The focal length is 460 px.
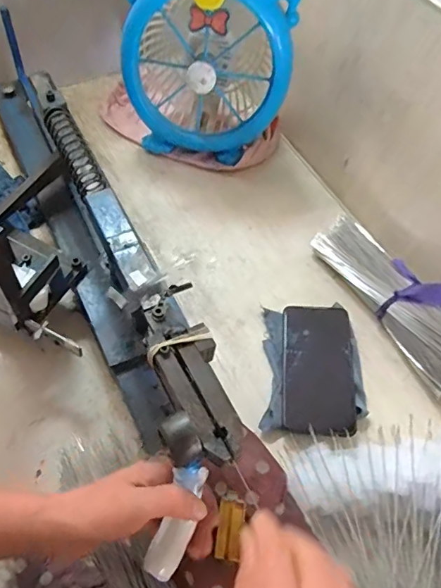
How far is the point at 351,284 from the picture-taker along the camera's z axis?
621mm

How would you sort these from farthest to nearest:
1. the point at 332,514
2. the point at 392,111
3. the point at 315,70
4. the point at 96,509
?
the point at 315,70
the point at 392,111
the point at 332,514
the point at 96,509

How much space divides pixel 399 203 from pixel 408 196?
0.054ft

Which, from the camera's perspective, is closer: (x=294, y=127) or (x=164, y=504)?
(x=164, y=504)

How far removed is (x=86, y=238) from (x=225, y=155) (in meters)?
0.289

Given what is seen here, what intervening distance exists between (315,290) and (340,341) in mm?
94

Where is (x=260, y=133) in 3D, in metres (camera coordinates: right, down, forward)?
(0.055, -0.236, 0.717)

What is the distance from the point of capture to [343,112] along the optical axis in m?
0.682

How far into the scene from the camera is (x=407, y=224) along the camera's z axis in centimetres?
64.1

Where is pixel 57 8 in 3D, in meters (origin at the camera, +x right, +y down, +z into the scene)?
(-0.366, -0.625, 1.030)

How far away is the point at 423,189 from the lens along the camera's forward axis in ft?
2.010

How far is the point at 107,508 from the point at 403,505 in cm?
28.4

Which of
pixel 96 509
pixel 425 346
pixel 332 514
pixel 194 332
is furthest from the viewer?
pixel 425 346

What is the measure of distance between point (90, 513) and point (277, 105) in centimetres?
58.4

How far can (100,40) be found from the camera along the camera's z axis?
1123mm

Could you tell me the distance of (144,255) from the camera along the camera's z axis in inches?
16.60

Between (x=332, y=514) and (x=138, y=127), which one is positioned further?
(x=138, y=127)

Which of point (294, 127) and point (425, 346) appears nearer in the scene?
point (425, 346)

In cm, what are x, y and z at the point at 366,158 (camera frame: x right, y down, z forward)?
(19.6, -18.2, 67.3)

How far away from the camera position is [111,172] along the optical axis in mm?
714

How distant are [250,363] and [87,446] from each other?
214 mm

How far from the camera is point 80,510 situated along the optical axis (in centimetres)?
30.6

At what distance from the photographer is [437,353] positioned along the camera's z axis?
1.809 feet
